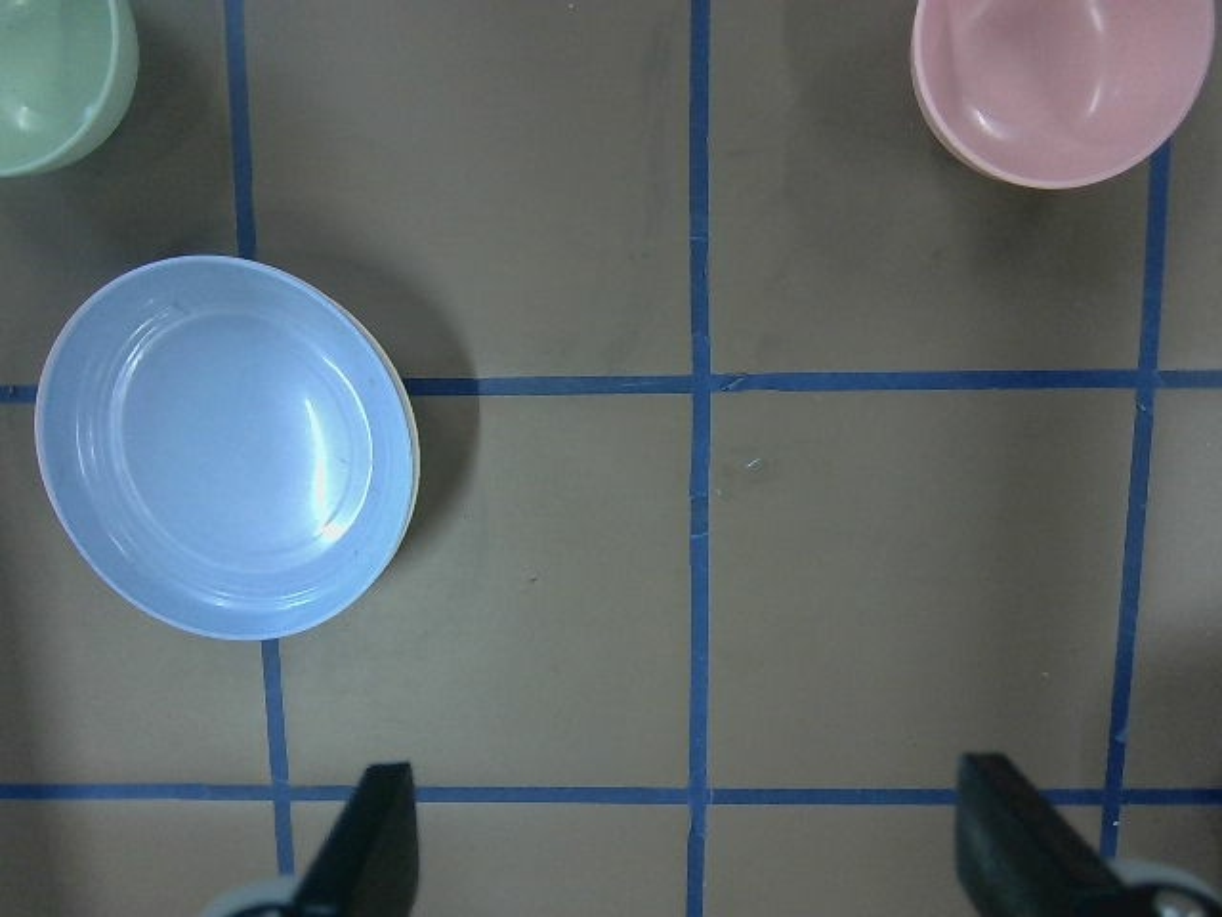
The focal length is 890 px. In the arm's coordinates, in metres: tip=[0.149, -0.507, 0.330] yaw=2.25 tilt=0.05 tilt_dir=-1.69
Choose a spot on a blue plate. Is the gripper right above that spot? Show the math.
Blue plate: at (226, 428)
Where the gripper would land: (659, 516)
Gap right in the image ≈ -0.237 m
Gap up in the image ≈ 0.055 m
Image right, in the arm's axes = (cos(yaw), sin(yaw)) = (cos(2.25), sin(2.25)) = (-0.628, 0.778)
Image up, in the arm's axes = (-sin(yaw), cos(yaw)) = (-0.778, -0.628)
Move = gap right × image right + gap up × image up = -0.237 × (-0.628, 0.778) + 0.055 × (-0.778, -0.628) = (0.106, -0.219) m
Goal = tip + move = (0.149, -0.507) + (0.106, -0.219) = (0.255, -0.726) m
Distance to move = √(0.106² + (-0.219)²) = 0.243 m
Lined up (within 0.02 m)? 0.243 ≥ 0.02, so no
